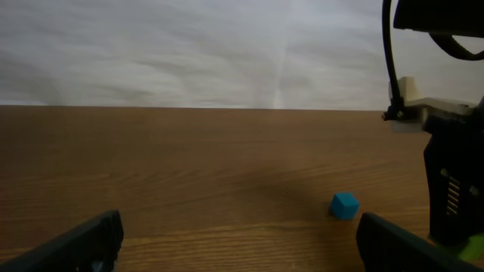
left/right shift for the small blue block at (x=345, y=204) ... right 13.8 centimeters
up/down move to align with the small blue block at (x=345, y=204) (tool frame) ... down 16.2 centimeters
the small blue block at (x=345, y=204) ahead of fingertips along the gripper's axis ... 20.0 centimeters
